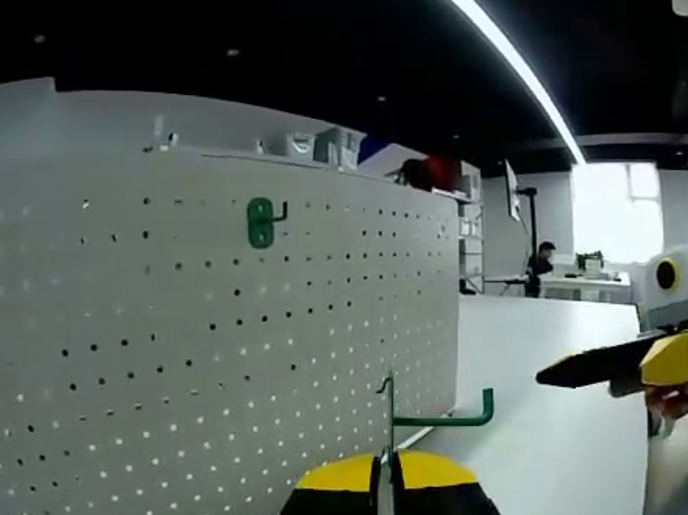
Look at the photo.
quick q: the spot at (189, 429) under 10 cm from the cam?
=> Nope
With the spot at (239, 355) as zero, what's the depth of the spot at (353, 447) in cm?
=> 8.6 cm
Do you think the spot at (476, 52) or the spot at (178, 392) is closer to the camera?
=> The spot at (178, 392)
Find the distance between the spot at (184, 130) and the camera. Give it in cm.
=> 242.1 cm
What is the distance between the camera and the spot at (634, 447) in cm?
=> 28.1 cm
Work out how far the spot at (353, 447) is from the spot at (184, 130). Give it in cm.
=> 280.9 cm
